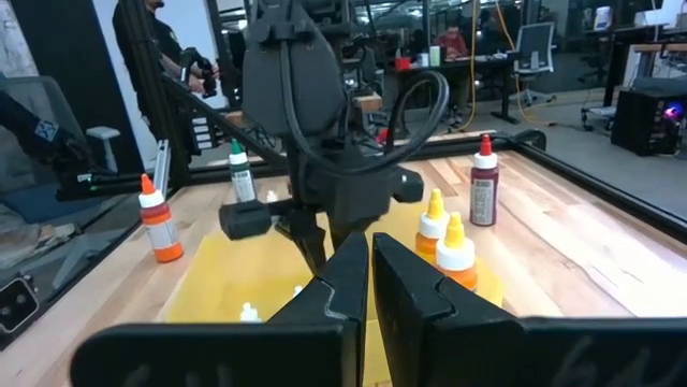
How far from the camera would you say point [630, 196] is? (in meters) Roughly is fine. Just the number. 0.47
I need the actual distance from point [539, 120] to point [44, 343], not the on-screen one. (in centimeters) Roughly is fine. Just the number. 486
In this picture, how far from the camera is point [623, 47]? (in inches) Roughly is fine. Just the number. 144
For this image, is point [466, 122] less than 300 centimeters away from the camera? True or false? false
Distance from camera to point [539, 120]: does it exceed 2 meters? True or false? true
